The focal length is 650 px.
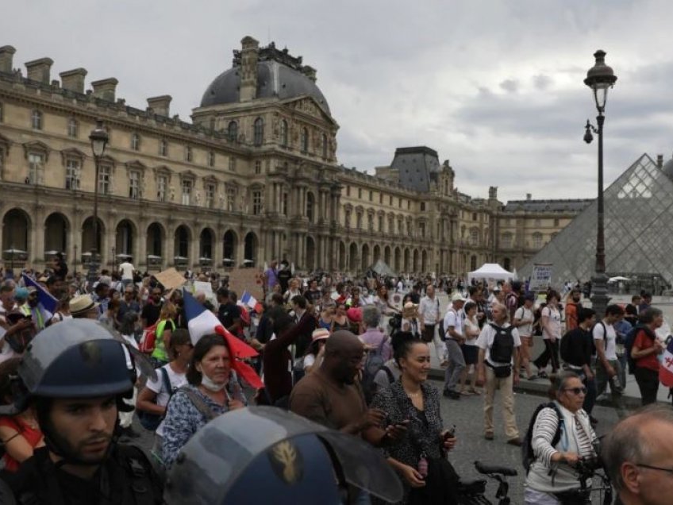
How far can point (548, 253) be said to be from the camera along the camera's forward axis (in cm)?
3728

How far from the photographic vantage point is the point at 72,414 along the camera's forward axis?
1.79m

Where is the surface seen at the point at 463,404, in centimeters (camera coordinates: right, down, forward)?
(182, 219, 932)

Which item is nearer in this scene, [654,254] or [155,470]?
[155,470]

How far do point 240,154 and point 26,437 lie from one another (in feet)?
173

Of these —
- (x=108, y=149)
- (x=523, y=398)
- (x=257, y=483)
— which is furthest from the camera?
(x=108, y=149)

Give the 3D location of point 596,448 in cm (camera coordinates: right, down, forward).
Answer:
(157, 118, 390)

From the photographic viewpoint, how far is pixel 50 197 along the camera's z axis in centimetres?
3709

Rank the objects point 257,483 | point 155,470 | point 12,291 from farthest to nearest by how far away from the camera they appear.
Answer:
1. point 12,291
2. point 155,470
3. point 257,483

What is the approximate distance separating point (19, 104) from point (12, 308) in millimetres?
33458

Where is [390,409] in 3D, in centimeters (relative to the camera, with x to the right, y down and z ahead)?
(31, 88, 363)

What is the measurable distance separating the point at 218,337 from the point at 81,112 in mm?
40967

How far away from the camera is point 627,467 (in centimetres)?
176

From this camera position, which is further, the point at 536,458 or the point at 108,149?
the point at 108,149

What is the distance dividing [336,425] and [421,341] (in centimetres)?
93

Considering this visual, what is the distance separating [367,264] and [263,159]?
20722mm

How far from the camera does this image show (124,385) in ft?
5.88

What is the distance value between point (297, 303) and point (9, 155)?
3391 centimetres

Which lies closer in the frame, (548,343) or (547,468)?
(547,468)

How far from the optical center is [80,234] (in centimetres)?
3866

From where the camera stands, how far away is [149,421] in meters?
4.52

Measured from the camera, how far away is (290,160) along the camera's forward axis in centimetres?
5600

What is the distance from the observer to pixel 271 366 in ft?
17.5
